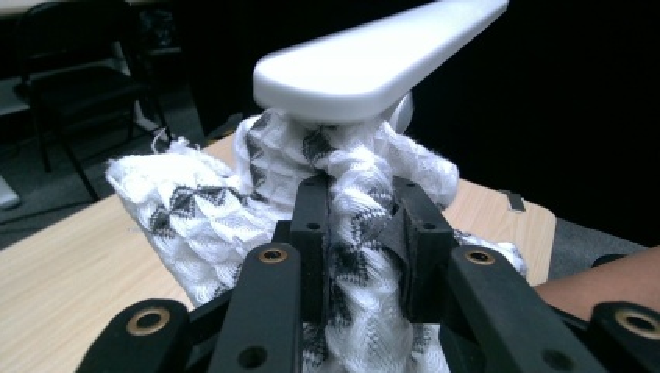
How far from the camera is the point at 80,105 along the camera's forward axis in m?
1.261

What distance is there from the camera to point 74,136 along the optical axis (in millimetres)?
1815

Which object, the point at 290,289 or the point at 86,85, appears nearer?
the point at 290,289

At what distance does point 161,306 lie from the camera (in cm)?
6.0

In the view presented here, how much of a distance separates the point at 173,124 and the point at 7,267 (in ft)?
5.823

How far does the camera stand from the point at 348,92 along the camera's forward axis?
0.085m

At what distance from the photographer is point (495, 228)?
0.503 meters

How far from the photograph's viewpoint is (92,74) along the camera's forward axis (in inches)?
59.67

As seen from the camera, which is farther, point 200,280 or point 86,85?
point 86,85

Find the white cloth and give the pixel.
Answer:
(233,211)

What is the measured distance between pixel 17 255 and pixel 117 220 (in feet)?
0.373

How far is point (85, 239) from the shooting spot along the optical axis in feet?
1.482

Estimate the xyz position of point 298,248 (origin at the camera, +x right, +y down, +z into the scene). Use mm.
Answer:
(-7, 14, 75)

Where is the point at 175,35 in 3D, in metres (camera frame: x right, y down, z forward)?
(-0.914, -0.896, 1.994)

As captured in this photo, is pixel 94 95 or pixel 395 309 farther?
pixel 94 95

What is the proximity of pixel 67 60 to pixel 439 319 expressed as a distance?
2141 millimetres

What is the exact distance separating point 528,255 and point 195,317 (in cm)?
50.3

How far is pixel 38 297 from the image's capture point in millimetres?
379
